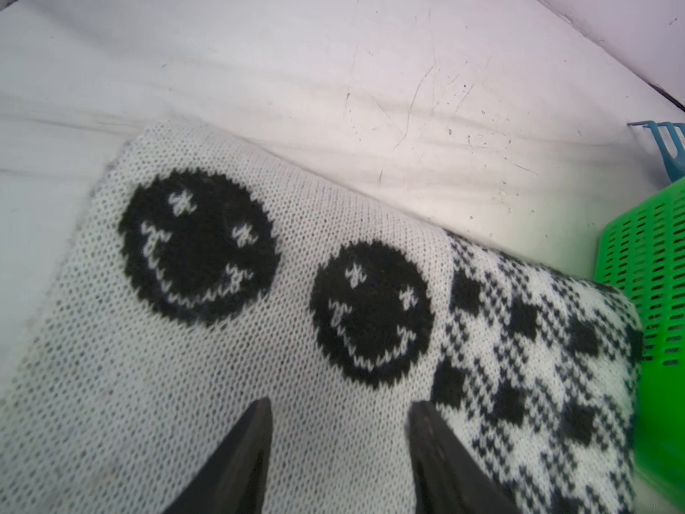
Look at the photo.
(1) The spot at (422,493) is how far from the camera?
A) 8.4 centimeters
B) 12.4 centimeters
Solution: A
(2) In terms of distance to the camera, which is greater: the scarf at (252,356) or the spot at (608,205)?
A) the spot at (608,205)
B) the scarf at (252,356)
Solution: A
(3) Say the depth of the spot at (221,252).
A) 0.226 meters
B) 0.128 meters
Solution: B
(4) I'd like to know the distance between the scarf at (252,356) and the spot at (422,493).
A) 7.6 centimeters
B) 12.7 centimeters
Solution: A
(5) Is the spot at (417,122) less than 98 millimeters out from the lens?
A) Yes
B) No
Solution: B
